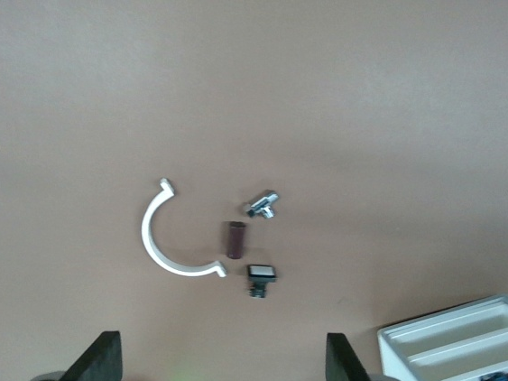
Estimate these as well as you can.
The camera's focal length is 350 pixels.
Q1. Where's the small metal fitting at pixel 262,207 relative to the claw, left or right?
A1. right

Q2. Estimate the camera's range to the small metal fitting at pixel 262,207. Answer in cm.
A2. 59.3

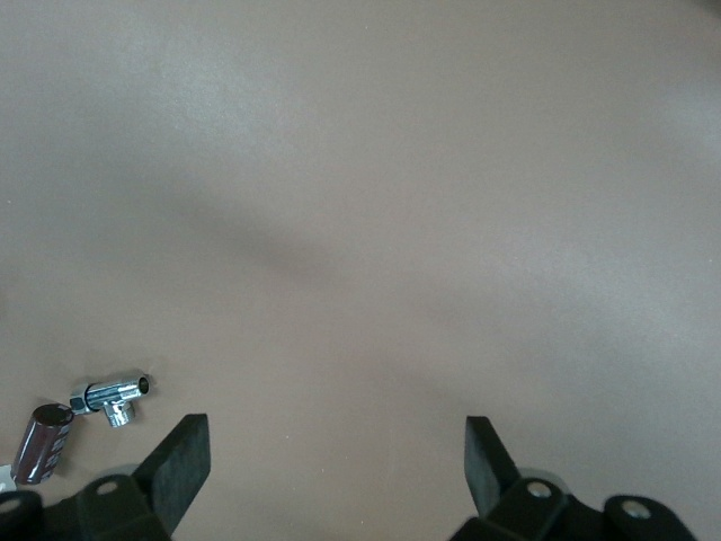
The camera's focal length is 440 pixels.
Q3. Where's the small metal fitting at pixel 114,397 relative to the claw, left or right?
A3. left

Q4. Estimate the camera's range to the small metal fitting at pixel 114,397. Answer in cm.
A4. 35.4

